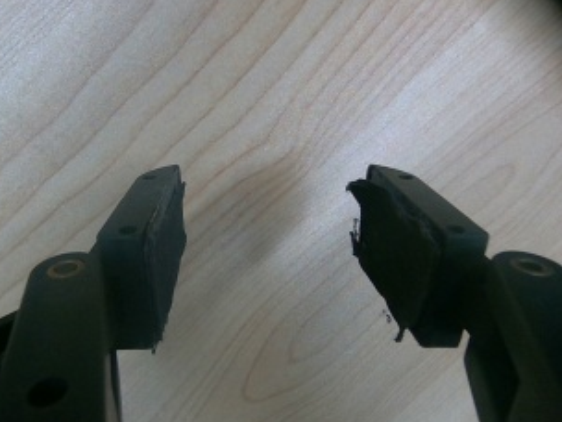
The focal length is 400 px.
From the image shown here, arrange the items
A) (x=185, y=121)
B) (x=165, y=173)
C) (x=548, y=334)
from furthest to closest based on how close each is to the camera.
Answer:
(x=185, y=121) > (x=165, y=173) > (x=548, y=334)

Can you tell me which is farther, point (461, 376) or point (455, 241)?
point (461, 376)

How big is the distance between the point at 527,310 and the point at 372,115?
0.09 metres

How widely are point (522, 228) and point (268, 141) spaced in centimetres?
9.9

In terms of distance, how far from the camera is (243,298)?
0.14 meters

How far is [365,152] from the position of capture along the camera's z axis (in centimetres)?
13.9

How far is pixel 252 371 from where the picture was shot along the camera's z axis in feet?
0.47

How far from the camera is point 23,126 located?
11.6 centimetres

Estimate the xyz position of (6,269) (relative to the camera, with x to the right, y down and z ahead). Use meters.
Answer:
(-0.088, 0.019, 0.121)

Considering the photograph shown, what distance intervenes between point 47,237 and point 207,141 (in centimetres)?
6.0

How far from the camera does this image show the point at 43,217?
0.12 meters

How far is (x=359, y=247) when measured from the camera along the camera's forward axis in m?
0.12

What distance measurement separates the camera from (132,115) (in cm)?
12.2

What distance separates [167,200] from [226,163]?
43mm

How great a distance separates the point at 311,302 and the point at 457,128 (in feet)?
0.26

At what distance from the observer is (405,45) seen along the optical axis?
0.14 metres

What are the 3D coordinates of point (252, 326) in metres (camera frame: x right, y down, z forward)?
(-0.010, 0.040, 0.140)

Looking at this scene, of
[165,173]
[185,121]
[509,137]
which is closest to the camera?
[165,173]

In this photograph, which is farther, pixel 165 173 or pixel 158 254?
pixel 165 173

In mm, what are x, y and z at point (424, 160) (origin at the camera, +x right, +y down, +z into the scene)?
(49, -18, 143)

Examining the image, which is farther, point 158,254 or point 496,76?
point 496,76

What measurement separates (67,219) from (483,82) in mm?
147

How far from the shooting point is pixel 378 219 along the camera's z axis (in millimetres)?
103
